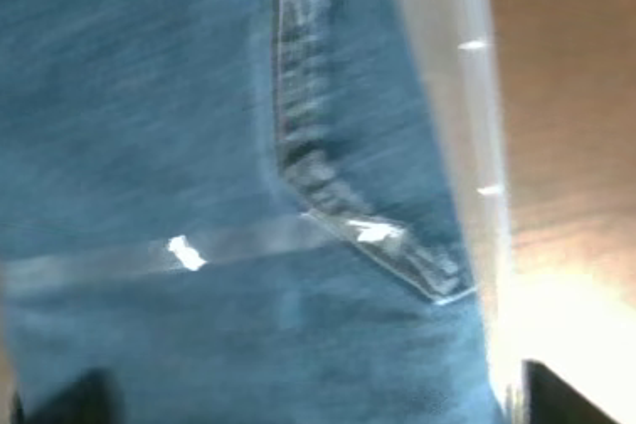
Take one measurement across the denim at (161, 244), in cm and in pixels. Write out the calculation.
Actual span ≈ 18.5 cm
Endpoints: (3, 293), (441, 160)
Apparent span = √((441 − 3)² + (293 − 160)²) = 458 px
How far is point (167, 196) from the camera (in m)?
0.201
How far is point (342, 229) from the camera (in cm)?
19.8
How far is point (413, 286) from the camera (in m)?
0.201
